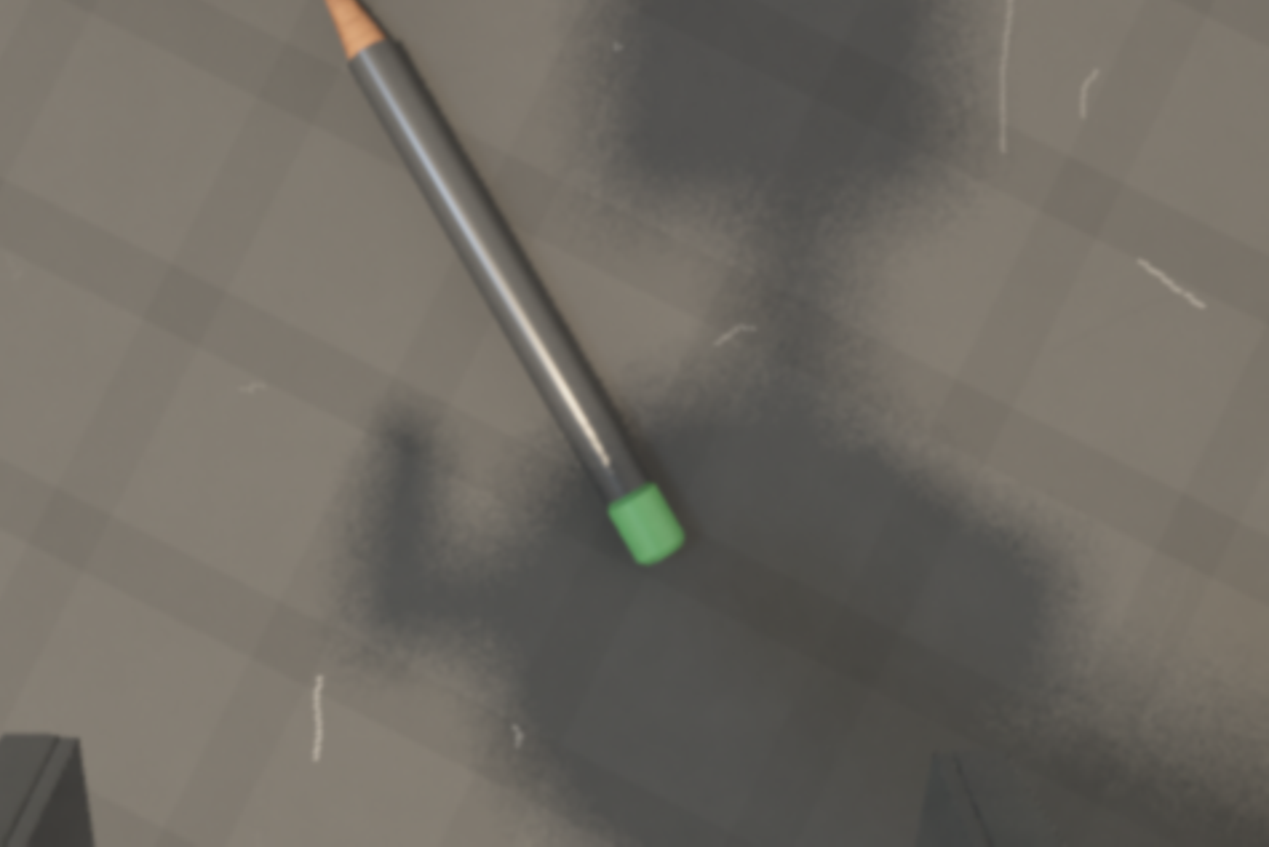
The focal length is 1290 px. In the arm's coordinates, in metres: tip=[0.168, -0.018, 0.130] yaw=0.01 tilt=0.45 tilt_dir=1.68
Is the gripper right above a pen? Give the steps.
Pen: at (500, 276)
Where the gripper would land: (547, 599)
Error right in the image: about -0.008 m
Error up in the image: about 0.049 m
Image right, in the arm's axes = (cos(yaw), sin(yaw)) = (cos(0.01), sin(0.01)) = (1.000, 0.010)
Image up, in the arm's axes = (-sin(yaw), cos(yaw)) = (-0.010, 1.000)
Move = error right * image right + error up * image up = -0.008 * (1.000, 0.010) + 0.049 * (-0.010, 1.000) = (-0.008, 0.049) m
New position = tip + move = (0.168, -0.018) + (-0.008, 0.049) = (0.160, 0.031) m
Distance to move = sqrt((-0.008)^2 + 0.049^2) = 0.050 m
Lined up (within 0.02 m)? 0.050 >= 0.02, so no
